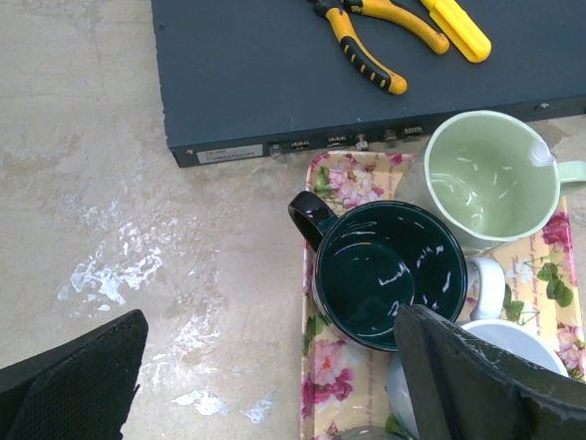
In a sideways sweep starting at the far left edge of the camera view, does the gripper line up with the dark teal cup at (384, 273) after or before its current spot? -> After.
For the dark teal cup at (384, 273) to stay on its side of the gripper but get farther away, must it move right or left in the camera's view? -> Right.
